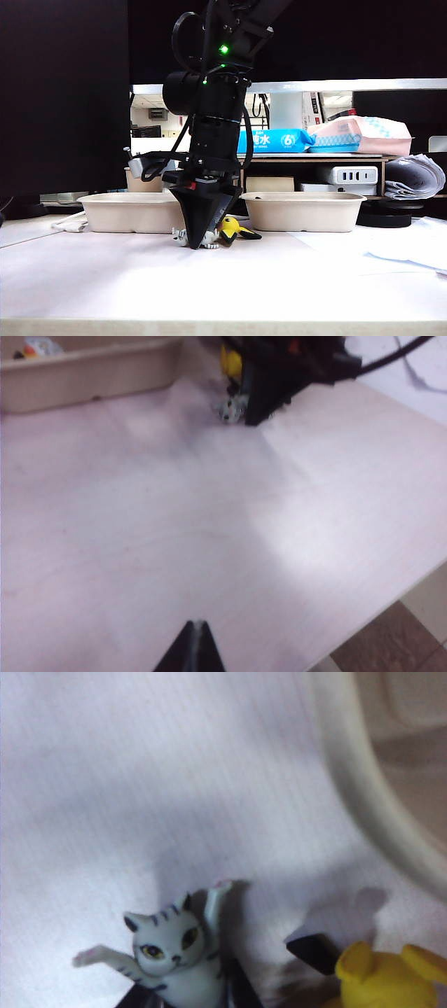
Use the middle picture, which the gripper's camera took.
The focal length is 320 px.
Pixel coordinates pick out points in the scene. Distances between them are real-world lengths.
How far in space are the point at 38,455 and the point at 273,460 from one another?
0.169 meters

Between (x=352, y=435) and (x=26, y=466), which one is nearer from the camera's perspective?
(x=26, y=466)

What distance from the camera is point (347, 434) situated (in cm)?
26.9

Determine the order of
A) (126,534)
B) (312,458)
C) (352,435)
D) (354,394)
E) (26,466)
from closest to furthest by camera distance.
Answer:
(126,534)
(26,466)
(312,458)
(352,435)
(354,394)

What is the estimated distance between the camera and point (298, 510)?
21.3cm

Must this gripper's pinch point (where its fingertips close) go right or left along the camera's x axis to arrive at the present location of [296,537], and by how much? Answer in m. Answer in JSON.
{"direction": "right", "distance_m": 0.052}

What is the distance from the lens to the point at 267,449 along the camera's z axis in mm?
249

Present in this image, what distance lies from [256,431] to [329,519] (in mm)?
97

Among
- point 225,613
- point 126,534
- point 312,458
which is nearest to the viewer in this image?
point 225,613

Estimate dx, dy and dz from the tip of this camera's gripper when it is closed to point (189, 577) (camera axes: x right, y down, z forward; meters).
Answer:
(-0.013, 0.002, 0.082)

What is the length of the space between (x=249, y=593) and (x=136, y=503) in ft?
0.303

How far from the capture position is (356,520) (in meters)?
0.212

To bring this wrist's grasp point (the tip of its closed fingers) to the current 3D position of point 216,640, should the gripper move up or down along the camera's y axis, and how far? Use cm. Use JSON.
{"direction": "down", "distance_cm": 2.9}

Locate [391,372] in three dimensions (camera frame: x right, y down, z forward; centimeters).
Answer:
(17.4, -14.2, 34.2)

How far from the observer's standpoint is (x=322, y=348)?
16.0 centimetres

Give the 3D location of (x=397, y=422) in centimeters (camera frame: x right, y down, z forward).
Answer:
(15.1, -7.4, 28.7)

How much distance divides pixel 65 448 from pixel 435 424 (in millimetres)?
312

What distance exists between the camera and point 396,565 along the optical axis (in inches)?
7.62

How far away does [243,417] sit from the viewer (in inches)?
10.61

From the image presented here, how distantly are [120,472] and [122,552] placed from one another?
2.51 inches

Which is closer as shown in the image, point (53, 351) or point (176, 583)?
point (176, 583)

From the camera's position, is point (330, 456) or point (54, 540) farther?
point (330, 456)

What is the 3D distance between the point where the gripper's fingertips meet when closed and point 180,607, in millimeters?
75

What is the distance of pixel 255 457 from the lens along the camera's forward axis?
24.2 centimetres

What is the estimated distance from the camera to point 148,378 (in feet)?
0.859

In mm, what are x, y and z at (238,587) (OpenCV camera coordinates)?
(5, 46, 175)

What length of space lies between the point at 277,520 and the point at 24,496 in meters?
0.161
